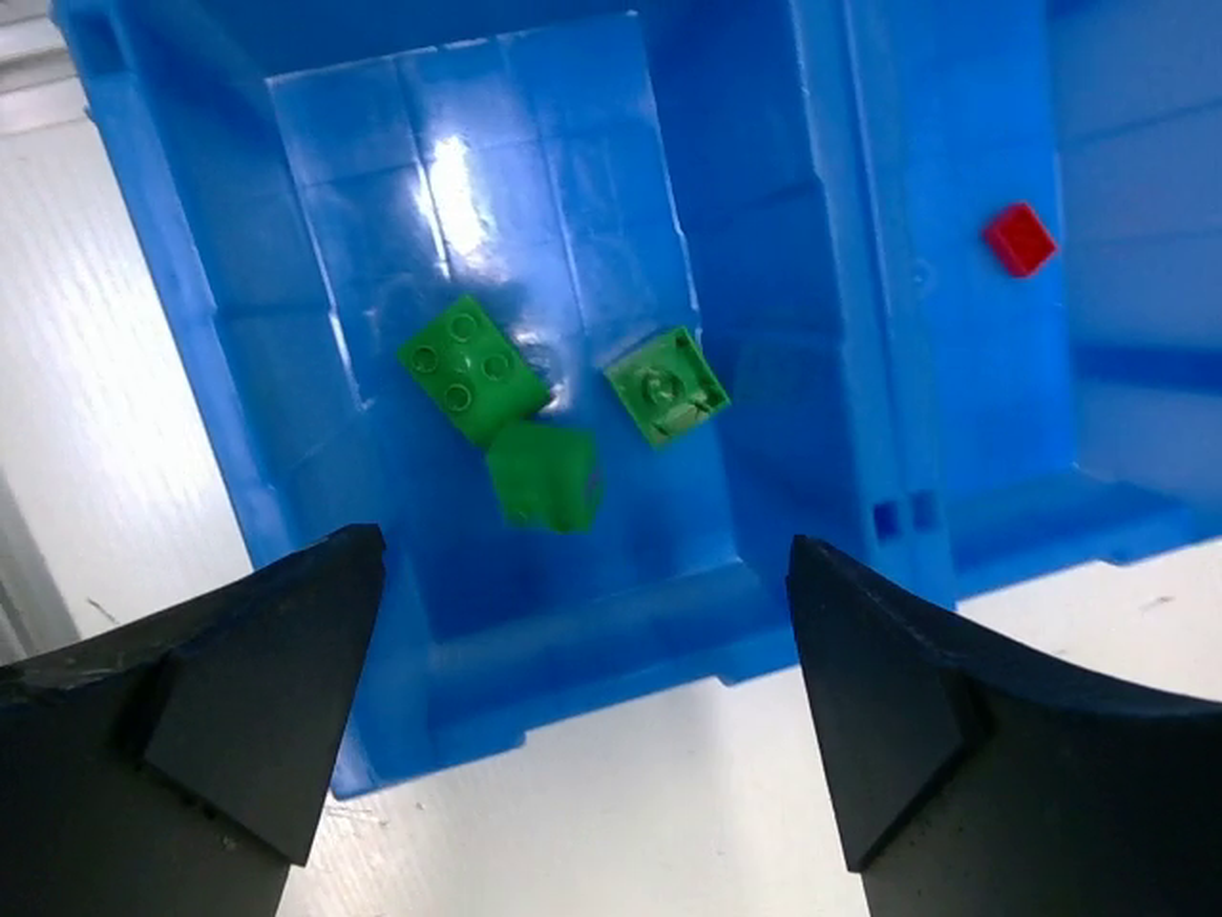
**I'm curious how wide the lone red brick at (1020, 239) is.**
The span of the lone red brick at (1020, 239) from edge to edge is 21 mm.

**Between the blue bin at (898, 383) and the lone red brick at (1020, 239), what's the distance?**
From the blue bin at (898, 383) to the lone red brick at (1020, 239) it is 156 mm.

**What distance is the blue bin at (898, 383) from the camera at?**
Seen from the camera, the blue bin at (898, 383) lies at a depth of 177 mm.

